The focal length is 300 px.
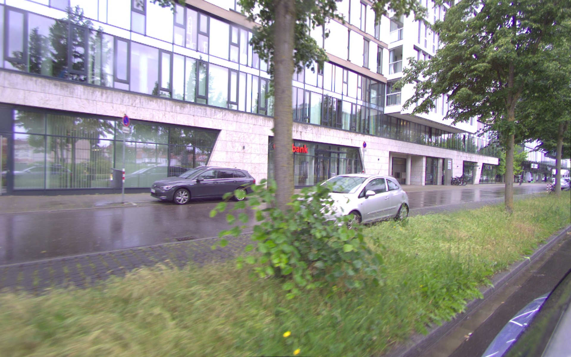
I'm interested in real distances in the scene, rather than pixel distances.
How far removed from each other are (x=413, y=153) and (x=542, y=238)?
28.1 m

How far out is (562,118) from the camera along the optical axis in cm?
1489

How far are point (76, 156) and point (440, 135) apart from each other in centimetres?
3867

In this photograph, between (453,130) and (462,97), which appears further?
(453,130)

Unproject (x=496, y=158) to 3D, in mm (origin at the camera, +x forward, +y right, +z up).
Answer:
(51153, 37164, 2856)

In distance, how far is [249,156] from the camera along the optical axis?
18.6 m

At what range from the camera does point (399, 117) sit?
30.7m

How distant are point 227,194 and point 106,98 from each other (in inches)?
528

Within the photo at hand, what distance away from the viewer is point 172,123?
15.6 m

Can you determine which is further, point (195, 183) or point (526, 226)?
point (195, 183)

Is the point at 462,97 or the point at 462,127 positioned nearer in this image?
the point at 462,97

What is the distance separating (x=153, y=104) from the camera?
14.8 m

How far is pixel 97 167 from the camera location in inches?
537

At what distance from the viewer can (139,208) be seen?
10.1 m

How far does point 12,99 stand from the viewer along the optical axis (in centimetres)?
1148

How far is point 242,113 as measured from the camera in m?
18.2

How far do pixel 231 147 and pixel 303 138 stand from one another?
6.03 m

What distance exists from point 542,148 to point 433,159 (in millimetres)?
13661

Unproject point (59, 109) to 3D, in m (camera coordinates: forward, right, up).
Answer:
(12.46, -9.40, 2.68)

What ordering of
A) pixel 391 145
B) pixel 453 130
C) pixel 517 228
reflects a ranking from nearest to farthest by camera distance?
1. pixel 517 228
2. pixel 391 145
3. pixel 453 130

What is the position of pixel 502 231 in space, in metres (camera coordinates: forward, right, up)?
(5.96, 4.45, -1.09)

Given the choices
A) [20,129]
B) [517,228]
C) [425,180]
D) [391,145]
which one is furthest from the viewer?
[425,180]

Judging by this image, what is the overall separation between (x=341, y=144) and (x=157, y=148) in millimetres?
14695
